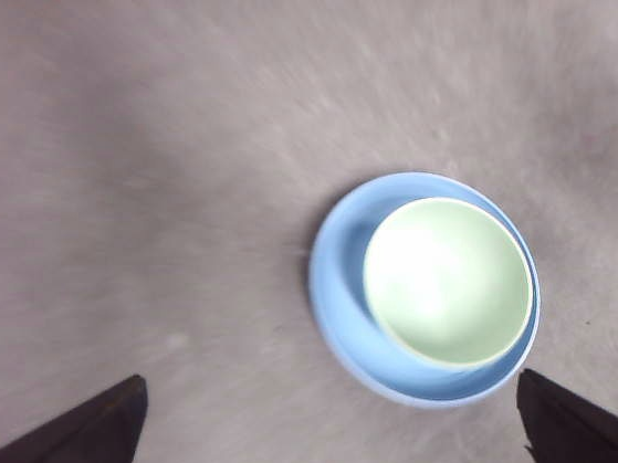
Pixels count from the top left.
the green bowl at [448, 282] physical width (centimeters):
13.9
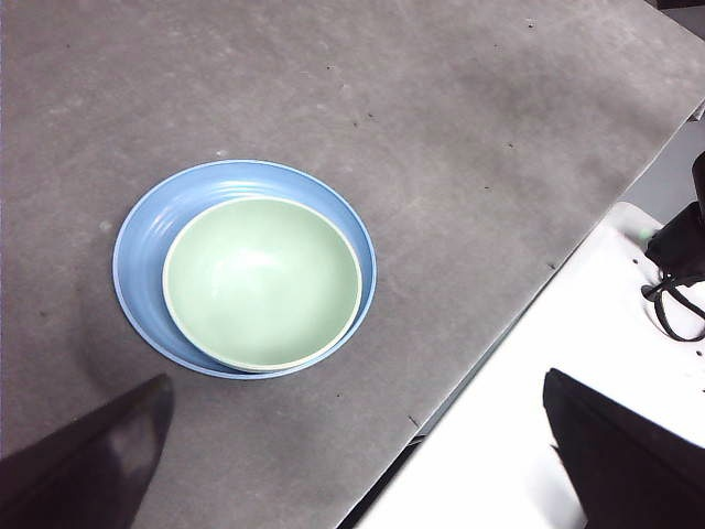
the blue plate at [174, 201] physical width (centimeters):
20.2
